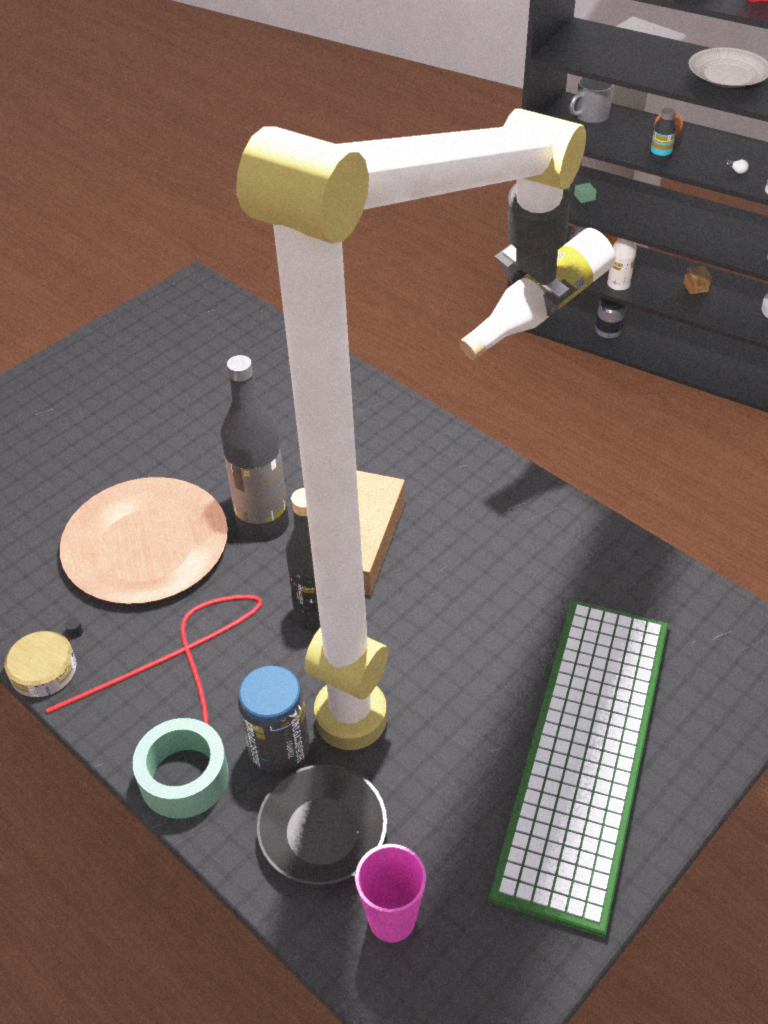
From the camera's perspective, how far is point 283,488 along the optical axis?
1.556 m

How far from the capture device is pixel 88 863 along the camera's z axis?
2024mm

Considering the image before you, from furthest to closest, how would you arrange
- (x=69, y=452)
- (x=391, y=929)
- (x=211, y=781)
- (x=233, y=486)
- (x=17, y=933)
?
(x=17, y=933)
(x=69, y=452)
(x=233, y=486)
(x=211, y=781)
(x=391, y=929)

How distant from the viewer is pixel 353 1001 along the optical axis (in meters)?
1.167

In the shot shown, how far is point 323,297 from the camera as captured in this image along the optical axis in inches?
34.47

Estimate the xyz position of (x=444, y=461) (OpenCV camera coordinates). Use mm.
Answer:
(92, -77, 1698)

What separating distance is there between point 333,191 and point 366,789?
0.755 meters

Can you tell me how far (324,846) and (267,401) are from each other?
2.539 ft

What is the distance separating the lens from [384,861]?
3.884 feet

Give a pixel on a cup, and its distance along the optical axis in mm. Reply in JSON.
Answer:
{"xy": [391, 888], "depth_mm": 1222}

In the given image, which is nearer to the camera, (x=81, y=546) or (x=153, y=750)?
(x=153, y=750)

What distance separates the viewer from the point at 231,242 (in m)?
3.333

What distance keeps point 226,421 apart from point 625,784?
0.675 metres

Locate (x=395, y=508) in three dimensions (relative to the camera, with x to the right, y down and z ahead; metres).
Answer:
(0.016, -0.005, 1.577)

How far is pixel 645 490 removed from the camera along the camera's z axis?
103.19 inches

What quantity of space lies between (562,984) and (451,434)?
0.841m

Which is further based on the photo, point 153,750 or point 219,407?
point 219,407

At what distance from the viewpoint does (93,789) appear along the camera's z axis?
6.969ft
